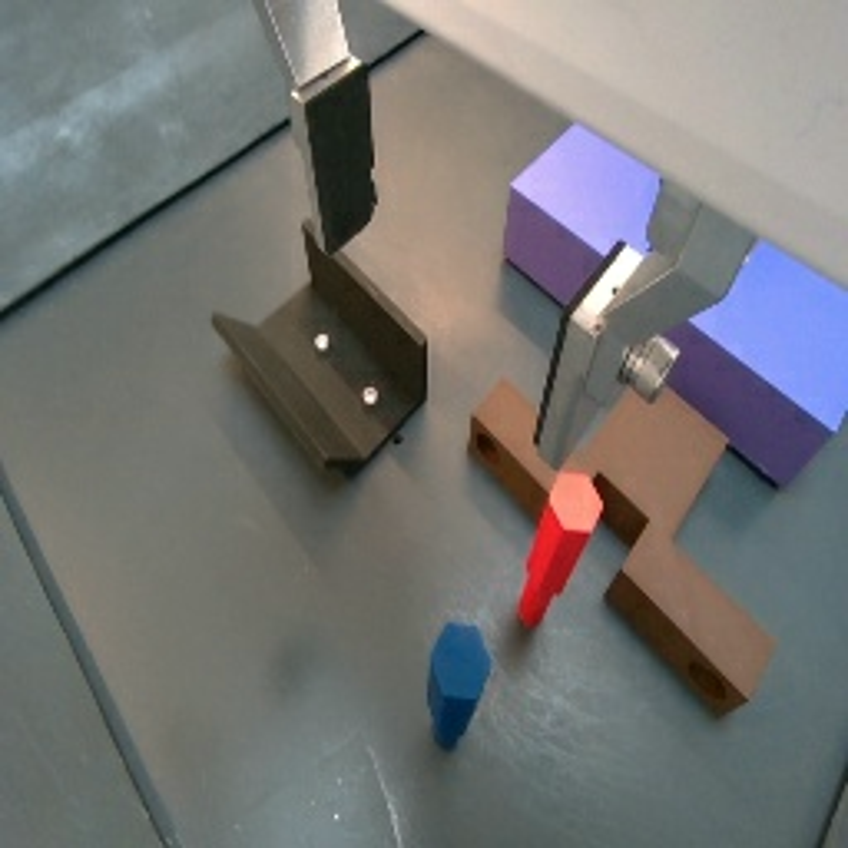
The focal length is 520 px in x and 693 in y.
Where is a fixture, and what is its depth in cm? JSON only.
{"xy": [332, 366], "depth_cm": 36.4}
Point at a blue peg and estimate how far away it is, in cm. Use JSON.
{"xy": [462, 680], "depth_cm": 18.5}
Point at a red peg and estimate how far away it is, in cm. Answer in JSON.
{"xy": [558, 548], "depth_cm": 22.0}
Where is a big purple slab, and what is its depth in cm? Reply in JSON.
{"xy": [780, 349], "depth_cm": 30.7}
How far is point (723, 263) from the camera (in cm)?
8.8
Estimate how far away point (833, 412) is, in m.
0.288
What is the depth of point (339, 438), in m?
0.327
